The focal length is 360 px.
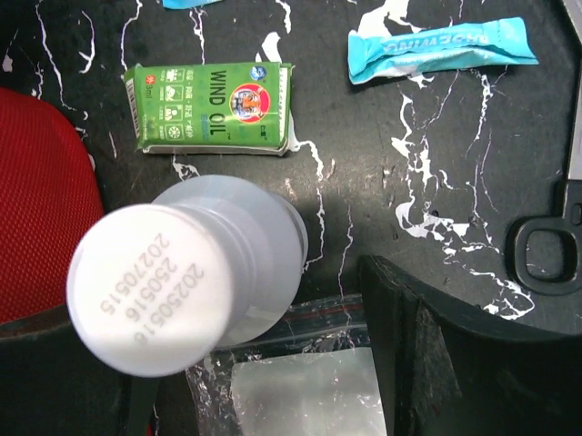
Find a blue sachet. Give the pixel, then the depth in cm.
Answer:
[436, 47], 14.1 cm

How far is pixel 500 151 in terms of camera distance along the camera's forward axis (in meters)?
0.15

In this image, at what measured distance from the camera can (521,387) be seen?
0.174 feet

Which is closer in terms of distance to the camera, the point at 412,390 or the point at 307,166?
the point at 412,390

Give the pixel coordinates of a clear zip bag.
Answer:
(300, 381)

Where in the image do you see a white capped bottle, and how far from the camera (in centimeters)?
(173, 282), 5.7 centimeters

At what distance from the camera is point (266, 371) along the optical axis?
0.15 meters

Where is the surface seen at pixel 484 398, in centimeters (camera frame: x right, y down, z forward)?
(3.3, 3.0, 6.0)

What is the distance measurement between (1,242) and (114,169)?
66 mm

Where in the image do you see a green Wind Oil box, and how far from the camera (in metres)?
(211,107), 0.135 metres

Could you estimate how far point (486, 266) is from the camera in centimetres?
15.0

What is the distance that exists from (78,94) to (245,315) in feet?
0.47

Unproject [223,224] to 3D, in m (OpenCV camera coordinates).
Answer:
(-0.013, 0.001, 0.067)

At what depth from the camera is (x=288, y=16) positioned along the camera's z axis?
154 mm

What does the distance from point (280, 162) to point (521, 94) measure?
10.5 cm

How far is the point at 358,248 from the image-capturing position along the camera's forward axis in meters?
0.15

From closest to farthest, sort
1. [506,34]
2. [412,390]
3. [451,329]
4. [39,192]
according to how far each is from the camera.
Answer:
1. [451,329]
2. [412,390]
3. [39,192]
4. [506,34]

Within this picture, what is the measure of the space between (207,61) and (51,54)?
0.07m

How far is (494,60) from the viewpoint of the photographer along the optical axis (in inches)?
5.54

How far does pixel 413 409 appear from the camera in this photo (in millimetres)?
90

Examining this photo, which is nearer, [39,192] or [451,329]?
[451,329]
